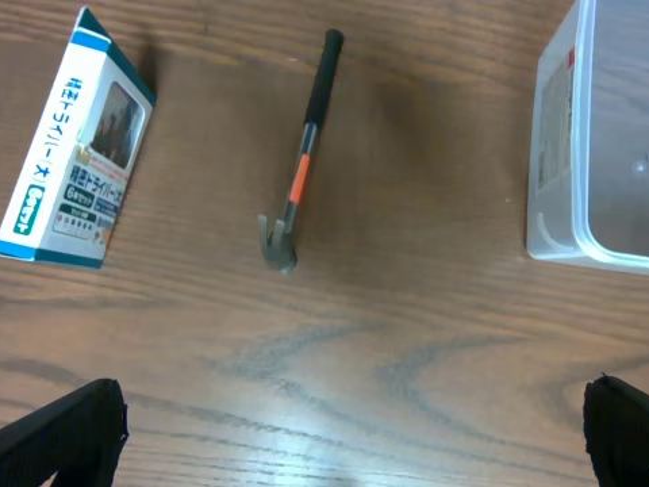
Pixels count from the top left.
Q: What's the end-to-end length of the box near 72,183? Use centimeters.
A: 13.2 centimeters, roughly.
